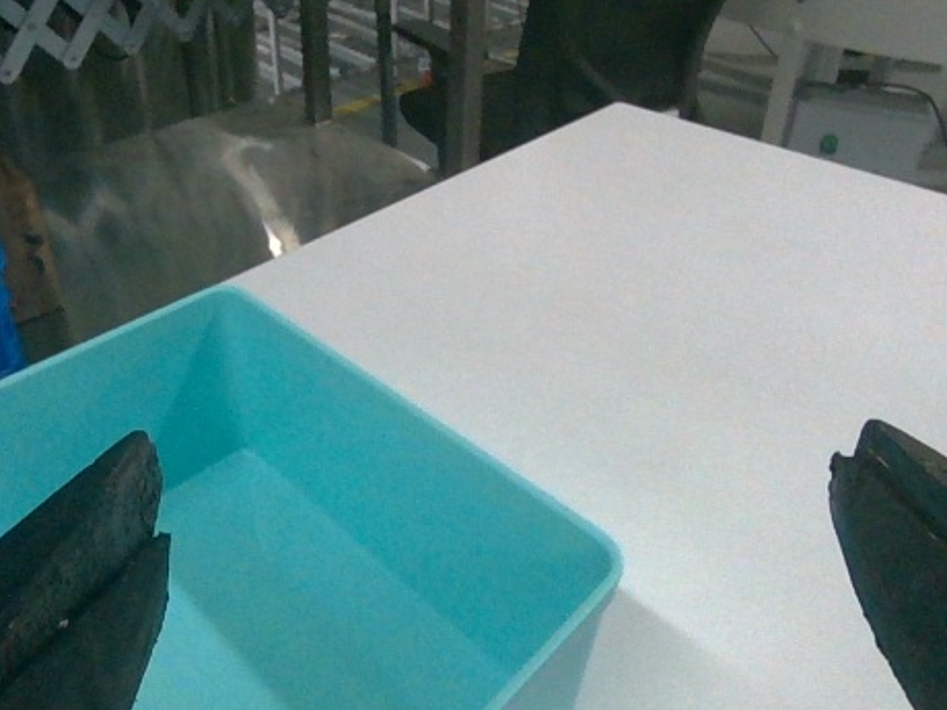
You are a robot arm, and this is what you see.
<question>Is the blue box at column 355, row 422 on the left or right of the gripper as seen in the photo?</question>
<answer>left</answer>
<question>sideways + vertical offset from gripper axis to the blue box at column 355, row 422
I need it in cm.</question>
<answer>4.3 centimeters left, 17.6 centimeters down</answer>
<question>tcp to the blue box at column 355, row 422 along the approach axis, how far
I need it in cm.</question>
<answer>around 19.9 centimeters</answer>
